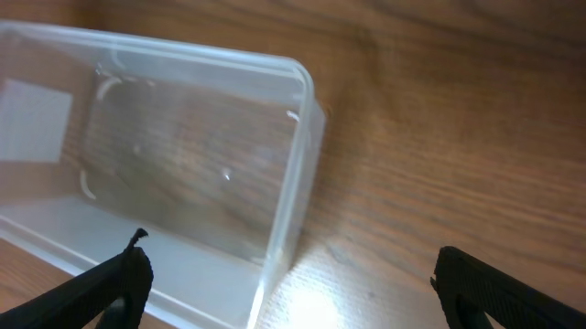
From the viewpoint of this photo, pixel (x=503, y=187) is 22.4 cm away.
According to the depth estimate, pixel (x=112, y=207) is 34.7 cm from the camera.
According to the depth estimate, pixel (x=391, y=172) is 25.0 cm from the camera.
